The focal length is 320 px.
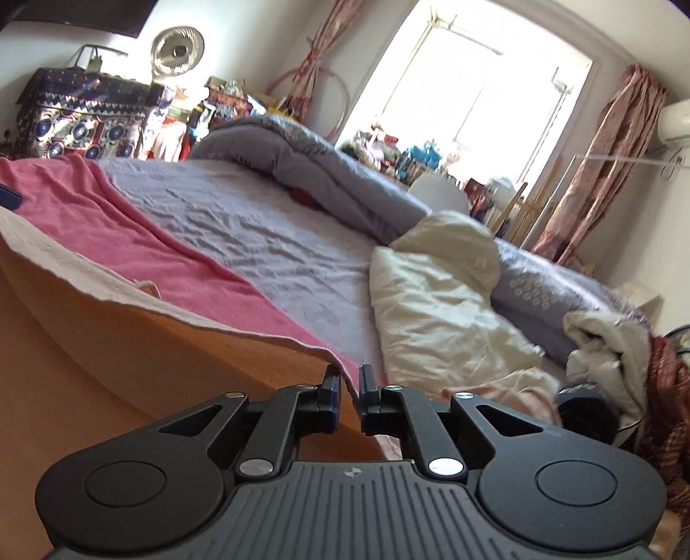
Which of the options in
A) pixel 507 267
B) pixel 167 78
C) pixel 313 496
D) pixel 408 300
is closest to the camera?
pixel 313 496

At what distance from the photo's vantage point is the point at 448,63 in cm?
229.9

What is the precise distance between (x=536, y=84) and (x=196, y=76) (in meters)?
2.769

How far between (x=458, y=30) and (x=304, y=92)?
160.6 centimetres

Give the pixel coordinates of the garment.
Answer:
(108,345)

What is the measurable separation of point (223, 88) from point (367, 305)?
6.262ft

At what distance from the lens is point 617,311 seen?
2.944 feet

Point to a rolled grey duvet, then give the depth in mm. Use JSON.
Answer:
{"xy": [327, 182], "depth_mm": 851}

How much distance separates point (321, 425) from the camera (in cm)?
9.1

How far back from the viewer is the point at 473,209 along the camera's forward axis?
2145 millimetres

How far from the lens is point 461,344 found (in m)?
0.430

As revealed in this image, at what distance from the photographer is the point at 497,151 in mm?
2476

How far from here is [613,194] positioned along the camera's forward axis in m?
1.525

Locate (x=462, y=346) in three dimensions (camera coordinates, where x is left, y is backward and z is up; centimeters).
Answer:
(-15.2, -42.7, -6.8)

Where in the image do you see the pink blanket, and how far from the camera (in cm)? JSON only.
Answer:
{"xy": [108, 207], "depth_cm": 35.2}

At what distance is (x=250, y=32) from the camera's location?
1563 mm

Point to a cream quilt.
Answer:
(440, 302)

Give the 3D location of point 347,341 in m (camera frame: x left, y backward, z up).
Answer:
(0.006, -0.420, -0.058)

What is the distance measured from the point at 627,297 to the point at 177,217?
195.8 cm

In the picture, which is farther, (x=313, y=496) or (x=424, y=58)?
(x=424, y=58)

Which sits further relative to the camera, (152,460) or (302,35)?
(302,35)
